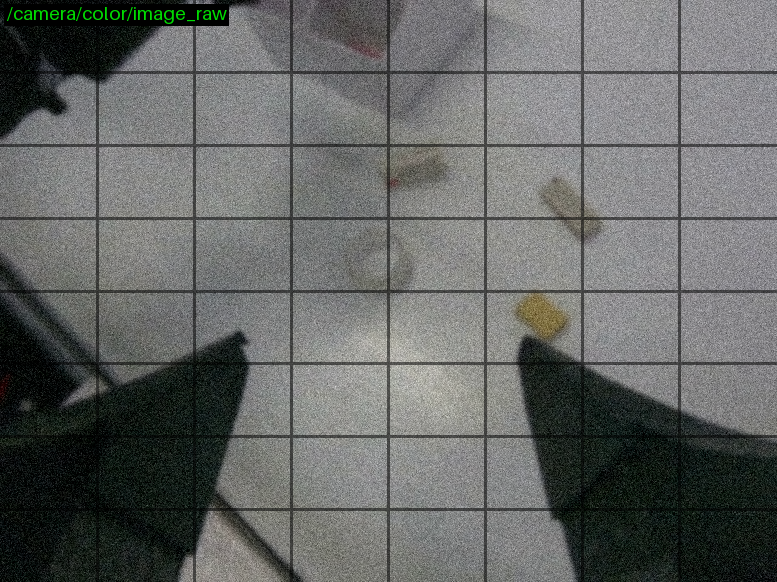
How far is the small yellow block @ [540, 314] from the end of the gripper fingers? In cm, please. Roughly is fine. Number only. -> 22
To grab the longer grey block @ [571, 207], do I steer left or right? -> right
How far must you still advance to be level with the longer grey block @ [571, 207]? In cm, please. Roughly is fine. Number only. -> 21
